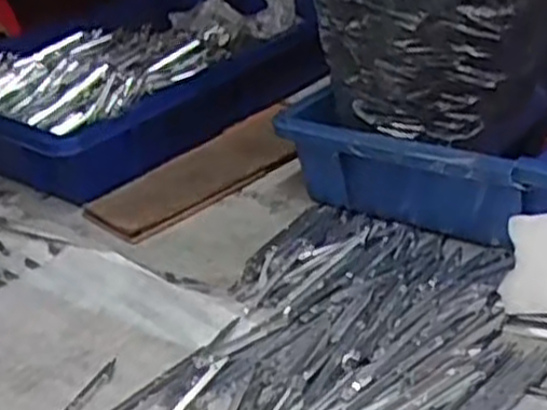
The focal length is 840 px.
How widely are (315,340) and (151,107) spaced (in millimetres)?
316

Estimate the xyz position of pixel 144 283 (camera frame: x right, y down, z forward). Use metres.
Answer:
(-0.089, 0.054, 0.591)

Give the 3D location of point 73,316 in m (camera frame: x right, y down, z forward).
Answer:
(-0.131, 0.074, 0.567)

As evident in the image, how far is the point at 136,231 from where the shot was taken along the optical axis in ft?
2.15

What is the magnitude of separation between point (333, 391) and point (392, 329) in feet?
0.19

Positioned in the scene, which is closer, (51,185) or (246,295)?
(246,295)

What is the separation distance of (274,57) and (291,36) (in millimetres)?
30

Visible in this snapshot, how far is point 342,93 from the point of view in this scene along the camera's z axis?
61.5cm

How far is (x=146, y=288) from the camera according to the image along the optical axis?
0.58m

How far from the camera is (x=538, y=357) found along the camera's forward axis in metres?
0.46

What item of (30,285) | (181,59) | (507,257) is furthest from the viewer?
(181,59)

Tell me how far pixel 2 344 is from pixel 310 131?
250mm

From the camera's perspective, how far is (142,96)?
0.71 metres

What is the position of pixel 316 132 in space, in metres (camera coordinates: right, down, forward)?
(0.031, -0.052, 0.601)

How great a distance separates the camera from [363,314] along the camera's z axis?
1.634 feet

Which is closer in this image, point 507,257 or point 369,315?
point 369,315

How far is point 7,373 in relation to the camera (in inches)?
20.65

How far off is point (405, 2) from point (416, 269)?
177 millimetres

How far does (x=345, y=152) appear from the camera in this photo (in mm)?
591

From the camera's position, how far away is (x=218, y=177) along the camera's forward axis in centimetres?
73.1

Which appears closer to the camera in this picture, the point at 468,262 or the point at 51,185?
the point at 468,262

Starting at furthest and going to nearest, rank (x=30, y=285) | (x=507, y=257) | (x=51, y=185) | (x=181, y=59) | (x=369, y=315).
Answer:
(x=181, y=59), (x=51, y=185), (x=30, y=285), (x=507, y=257), (x=369, y=315)

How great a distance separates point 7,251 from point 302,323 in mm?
266
